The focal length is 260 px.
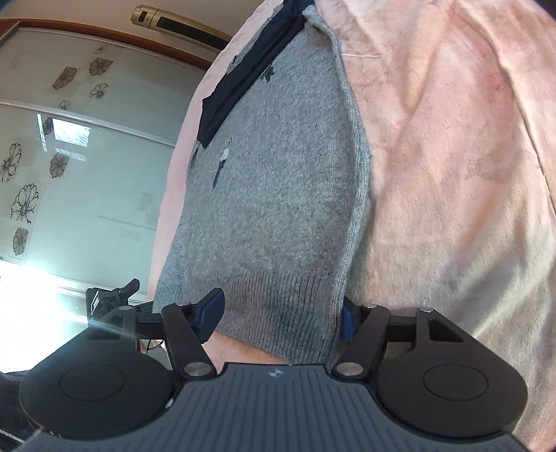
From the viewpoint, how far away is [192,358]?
0.196ft

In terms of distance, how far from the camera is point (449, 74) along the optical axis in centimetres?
9.9

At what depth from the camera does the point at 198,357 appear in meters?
0.061

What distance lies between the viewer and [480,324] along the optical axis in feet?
0.249

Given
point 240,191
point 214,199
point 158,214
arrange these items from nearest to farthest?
point 240,191
point 214,199
point 158,214

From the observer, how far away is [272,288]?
187 mm

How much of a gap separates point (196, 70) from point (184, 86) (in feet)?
0.740

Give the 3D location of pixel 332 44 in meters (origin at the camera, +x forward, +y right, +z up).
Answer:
(0.198, 0.057, 0.180)

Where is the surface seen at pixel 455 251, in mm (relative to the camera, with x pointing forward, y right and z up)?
(94, 80, -9)

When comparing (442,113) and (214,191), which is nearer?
(442,113)

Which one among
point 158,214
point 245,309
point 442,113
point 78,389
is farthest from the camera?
point 158,214

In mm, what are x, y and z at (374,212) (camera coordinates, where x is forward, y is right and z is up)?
(136, 56, 10)

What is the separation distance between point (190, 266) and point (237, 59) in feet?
1.506

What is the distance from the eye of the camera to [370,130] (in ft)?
0.486

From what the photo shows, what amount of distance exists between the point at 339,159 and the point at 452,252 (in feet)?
0.331

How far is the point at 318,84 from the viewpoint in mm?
208

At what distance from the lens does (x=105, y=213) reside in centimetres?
91.8

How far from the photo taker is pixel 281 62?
0.291m

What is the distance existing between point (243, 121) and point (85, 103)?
1245 mm

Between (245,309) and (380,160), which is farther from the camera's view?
(245,309)

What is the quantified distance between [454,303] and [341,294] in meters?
0.060

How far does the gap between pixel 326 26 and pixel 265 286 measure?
27.2cm

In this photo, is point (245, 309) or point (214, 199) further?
point (214, 199)
